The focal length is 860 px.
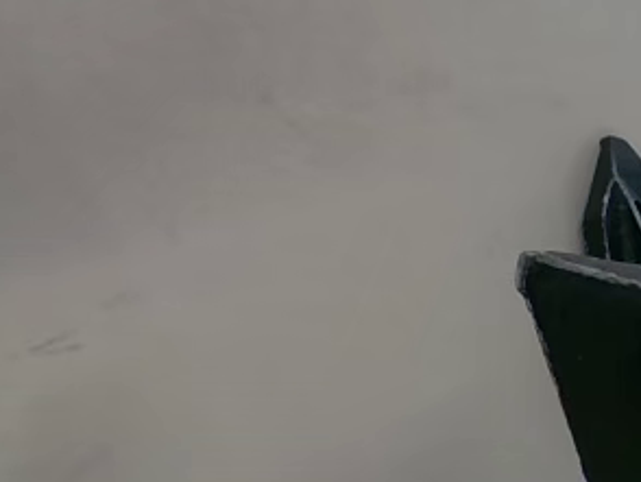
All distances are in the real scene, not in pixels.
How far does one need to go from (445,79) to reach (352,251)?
5.4 centimetres

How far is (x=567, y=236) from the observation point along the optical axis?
20.8 cm

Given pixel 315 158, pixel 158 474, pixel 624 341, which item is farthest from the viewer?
pixel 315 158

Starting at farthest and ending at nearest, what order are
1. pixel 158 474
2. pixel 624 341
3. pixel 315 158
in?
pixel 315 158 > pixel 158 474 > pixel 624 341

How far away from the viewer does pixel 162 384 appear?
162 millimetres

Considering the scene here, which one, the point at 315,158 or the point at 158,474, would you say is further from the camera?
the point at 315,158

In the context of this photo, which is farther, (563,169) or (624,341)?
(563,169)

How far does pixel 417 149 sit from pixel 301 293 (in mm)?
47

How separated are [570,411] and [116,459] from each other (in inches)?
3.38

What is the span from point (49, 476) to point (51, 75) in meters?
0.080

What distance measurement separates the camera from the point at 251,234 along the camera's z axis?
179mm

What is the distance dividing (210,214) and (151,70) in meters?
0.035

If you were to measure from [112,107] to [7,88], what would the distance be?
0.072 feet

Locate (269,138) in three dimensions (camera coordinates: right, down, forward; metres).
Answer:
(-0.011, -0.022, 0.188)

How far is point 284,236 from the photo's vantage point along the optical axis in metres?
0.181

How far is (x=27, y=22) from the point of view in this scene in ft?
0.570

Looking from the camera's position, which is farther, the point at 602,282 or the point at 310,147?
the point at 310,147

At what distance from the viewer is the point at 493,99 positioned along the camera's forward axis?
0.214 meters

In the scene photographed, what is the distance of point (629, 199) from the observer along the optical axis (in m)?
0.210

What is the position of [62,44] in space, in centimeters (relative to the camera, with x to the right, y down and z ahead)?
(-5.5, -4.2, 17.5)

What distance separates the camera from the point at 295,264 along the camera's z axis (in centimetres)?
18.0

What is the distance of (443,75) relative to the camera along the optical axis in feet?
0.693

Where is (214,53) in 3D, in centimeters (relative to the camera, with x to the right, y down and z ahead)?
(-2.4, -4.2, 18.9)
